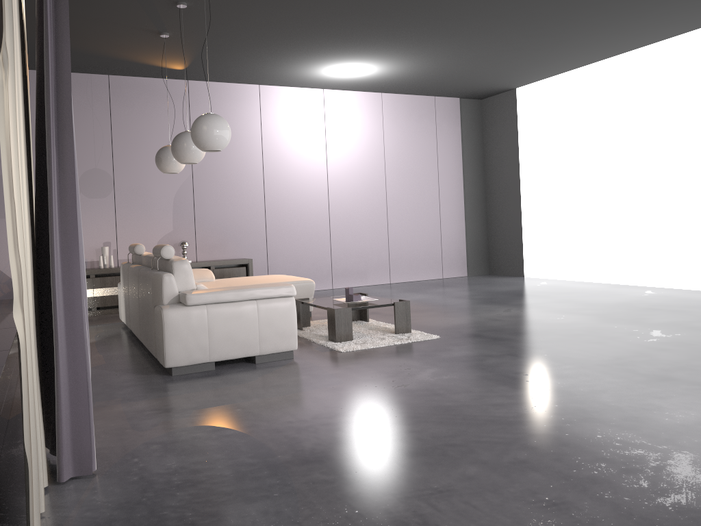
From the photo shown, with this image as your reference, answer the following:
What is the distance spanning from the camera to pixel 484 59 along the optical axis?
784 cm

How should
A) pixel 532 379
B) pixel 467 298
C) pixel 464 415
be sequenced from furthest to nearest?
pixel 467 298 > pixel 532 379 > pixel 464 415

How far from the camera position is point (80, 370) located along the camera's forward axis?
232 centimetres

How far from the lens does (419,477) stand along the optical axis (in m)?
2.21

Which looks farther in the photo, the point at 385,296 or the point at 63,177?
the point at 385,296

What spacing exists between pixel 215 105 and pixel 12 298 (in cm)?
353

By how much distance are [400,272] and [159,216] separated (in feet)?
12.4

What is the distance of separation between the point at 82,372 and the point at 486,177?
886cm

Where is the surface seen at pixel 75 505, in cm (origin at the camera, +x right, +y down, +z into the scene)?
(-96, 95, 211)

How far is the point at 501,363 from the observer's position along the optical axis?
154 inches

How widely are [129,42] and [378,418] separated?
5.23 metres

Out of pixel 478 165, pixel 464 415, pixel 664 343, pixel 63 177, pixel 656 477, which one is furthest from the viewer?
pixel 478 165

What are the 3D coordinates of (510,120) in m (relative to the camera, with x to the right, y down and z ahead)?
(2.58, -1.82, 9.79)

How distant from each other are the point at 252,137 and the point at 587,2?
4641mm

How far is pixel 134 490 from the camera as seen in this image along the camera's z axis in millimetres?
2216

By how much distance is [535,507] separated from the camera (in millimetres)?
1945

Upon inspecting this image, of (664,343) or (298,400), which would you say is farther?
(664,343)

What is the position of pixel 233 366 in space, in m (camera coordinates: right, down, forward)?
(-0.81, 0.92, 4.19)

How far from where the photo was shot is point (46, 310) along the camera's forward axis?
2.66m

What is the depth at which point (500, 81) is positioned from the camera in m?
9.08

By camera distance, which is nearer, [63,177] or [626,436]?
[63,177]

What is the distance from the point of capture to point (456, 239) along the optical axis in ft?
33.2

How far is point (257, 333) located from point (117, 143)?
4.66 meters
